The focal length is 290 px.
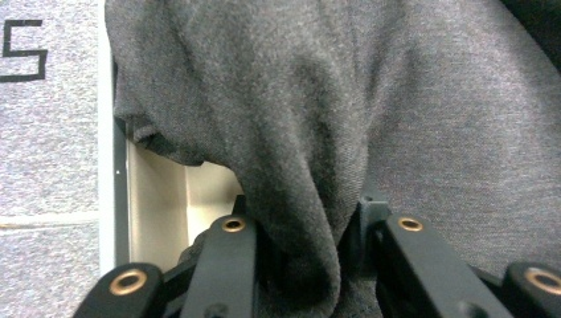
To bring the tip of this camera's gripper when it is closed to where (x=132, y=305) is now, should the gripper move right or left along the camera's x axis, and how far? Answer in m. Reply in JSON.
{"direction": "left", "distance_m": 0.036}

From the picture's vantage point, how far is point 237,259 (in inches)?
2.38

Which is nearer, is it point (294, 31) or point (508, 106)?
point (294, 31)

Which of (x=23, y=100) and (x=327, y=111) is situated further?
(x=23, y=100)

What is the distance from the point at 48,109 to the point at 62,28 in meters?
0.259

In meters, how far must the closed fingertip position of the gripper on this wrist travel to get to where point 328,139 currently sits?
0.052

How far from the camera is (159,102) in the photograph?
72 mm

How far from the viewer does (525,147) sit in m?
0.142

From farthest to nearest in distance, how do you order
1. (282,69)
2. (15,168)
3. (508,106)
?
(15,168)
(508,106)
(282,69)

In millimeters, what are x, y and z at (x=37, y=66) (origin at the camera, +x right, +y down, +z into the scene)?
(-710, -270, 833)

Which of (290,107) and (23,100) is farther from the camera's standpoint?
(23,100)

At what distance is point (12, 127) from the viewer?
0.789 m

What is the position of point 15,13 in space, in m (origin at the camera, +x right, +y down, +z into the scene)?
(-0.791, -0.433, 0.854)

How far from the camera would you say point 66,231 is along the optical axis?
2.436 ft

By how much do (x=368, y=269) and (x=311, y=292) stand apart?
0.055 ft

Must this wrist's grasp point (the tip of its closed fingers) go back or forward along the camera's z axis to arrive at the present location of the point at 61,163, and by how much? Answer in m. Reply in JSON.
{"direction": "forward", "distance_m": 0.672}

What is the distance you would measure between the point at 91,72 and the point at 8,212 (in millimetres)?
434

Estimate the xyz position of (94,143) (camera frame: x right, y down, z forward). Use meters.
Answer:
(-0.525, -0.044, 0.806)

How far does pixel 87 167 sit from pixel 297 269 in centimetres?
89.7

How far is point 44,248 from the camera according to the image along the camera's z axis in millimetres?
727

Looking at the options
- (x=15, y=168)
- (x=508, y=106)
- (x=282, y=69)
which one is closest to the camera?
(x=282, y=69)

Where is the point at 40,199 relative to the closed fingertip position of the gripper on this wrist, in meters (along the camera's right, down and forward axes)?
(-0.649, 0.099, 0.645)

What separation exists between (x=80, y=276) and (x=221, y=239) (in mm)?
872

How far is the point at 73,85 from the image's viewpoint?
2.731ft

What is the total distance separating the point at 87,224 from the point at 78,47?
1.737ft

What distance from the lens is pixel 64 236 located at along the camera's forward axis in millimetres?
739

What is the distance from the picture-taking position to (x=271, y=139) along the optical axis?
61 millimetres
